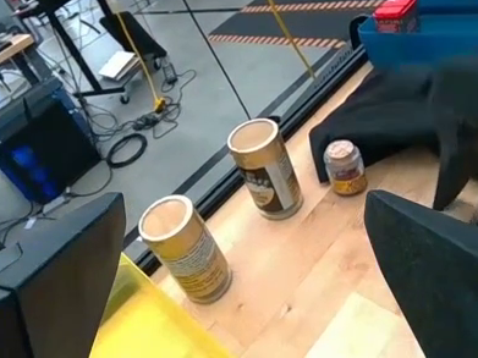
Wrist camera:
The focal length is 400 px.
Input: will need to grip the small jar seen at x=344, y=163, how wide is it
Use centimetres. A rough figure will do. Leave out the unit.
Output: 4
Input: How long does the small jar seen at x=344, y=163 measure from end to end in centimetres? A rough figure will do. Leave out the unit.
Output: 7
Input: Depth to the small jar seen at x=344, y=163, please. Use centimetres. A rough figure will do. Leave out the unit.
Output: 44
